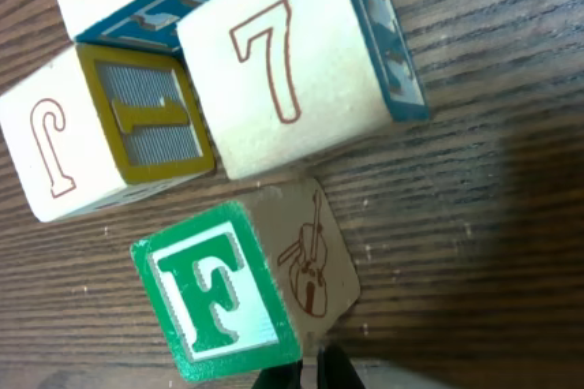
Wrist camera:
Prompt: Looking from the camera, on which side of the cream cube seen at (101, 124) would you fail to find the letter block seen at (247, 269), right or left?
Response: Left.

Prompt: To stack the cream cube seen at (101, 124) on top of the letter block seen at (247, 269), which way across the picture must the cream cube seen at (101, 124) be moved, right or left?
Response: Right.

